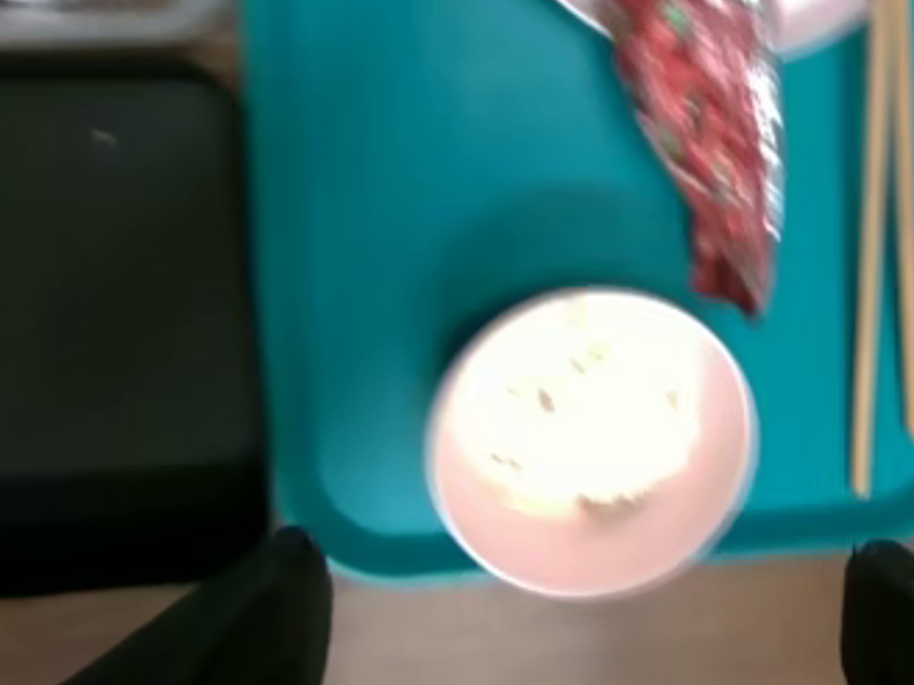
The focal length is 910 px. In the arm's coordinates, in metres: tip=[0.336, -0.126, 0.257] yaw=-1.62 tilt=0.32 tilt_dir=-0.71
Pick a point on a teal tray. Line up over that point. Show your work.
Teal tray: pixel (461, 185)
Going straight down, the gripper lands at: (453, 204)
Gap right in the picture ≈ 0.004 m
Gap up in the picture ≈ 0.007 m
Picture right, in the arm's axes = (cos(yaw), sin(yaw)) = (cos(-1.62), sin(-1.62)) = (-0.049, -0.999)
Picture up, in the arm's axes = (-sin(yaw), cos(yaw)) = (0.999, -0.049)
Move = gap right × picture right + gap up × picture up = 0.004 × (-0.049, -0.999) + 0.007 × (0.999, -0.049) = (0.007, -0.004) m
Target = tip + move = (0.336, -0.126) + (0.007, -0.004) = (0.343, -0.130) m
Distance to move = √(0.007² + (-0.004)²) = 0.008 m
Already lined up (within 0.02 m)? 0.008 < 0.02, so yes
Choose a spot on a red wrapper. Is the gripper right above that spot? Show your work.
Red wrapper: pixel (695, 15)
Going straight down, the gripper lands at: (453, 204)
Gap right in the picture ≈ 0.081 m
Gap up in the picture ≈ 0.069 m
Picture right, in the arm's axes = (cos(yaw), sin(yaw)) = (cos(-1.62), sin(-1.62)) = (-0.049, -0.999)
Picture up, in the arm's axes = (-sin(yaw), cos(yaw)) = (0.999, -0.049)
Move = gap right × picture right + gap up × picture up = 0.081 × (-0.049, -0.999) + 0.069 × (0.999, -0.049) = (0.065, -0.084) m
Target = tip + move = (0.336, -0.126) + (0.065, -0.084) = (0.401, -0.210) m
Distance to move = √(0.065² + (-0.084)²) = 0.106 m
Lined up (within 0.02 m)? 0.106 ≥ 0.02, so no
